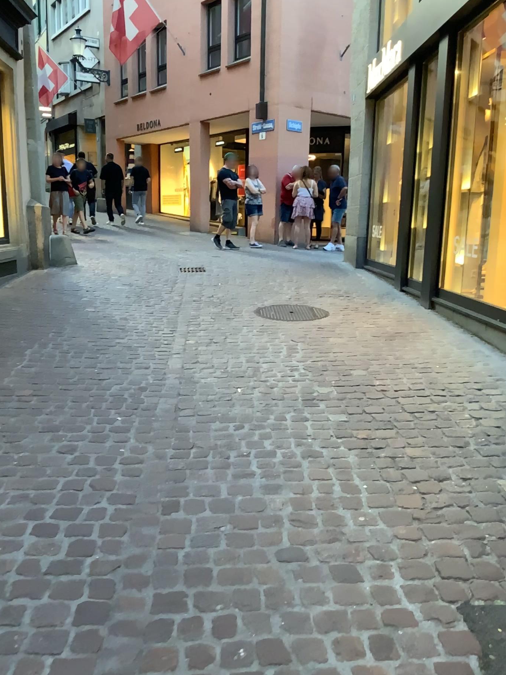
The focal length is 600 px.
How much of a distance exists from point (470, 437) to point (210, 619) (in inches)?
68.5

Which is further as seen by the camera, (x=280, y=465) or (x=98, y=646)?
(x=280, y=465)

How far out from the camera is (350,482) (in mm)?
2523

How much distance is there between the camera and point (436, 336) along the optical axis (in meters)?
4.74

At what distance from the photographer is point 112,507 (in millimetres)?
2287

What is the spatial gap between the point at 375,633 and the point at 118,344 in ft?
10.4

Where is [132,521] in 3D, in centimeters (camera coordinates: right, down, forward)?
(-45, 68, 220)

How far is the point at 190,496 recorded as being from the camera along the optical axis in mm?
2395

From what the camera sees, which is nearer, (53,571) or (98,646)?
(98,646)

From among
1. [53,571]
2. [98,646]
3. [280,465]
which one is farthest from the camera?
[280,465]

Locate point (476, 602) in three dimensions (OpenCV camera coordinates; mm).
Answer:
(670, 796, 1808)

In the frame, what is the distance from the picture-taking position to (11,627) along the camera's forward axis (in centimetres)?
167

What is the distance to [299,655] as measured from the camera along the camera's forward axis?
5.24 feet

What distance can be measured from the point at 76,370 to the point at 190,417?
3.53ft

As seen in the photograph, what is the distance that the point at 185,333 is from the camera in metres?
4.80

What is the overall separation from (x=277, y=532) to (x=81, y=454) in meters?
1.05

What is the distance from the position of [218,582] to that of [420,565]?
0.66 meters

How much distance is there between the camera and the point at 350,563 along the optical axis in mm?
1976

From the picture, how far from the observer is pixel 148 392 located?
3510mm

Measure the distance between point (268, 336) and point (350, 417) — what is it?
1.65 meters

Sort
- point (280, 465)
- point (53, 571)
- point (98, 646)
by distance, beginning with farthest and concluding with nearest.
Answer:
point (280, 465)
point (53, 571)
point (98, 646)

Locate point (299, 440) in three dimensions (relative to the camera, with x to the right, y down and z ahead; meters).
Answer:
(0.23, 0.50, 2.93)
